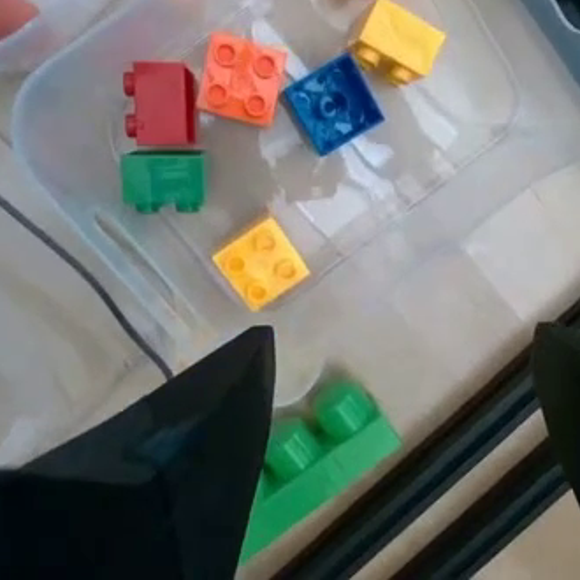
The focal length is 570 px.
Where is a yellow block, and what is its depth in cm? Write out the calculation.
Location: (261, 262)
Edge pixels: (240, 235), (282, 294)
Apparent span = √((282 − 240)² + (294 − 235)²) = 72 px
Real span ≈ 3.2 cm
Distance = focal length × real span ÷ apparent span = 570 × 3.2 ÷ 72 = 25.3 cm
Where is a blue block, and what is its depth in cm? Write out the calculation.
Location: (331, 99)
Edge pixels: (298, 125), (367, 85)
Apparent span = √((367 − 298)² + (125 − 85)²) = 80 px
Real span ≈ 3.4 cm
Distance = focal length × real span ÷ apparent span = 570 × 3.4 ÷ 80 = 24.2 cm
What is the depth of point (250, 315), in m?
0.280
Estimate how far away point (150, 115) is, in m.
0.220
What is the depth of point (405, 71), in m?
0.235
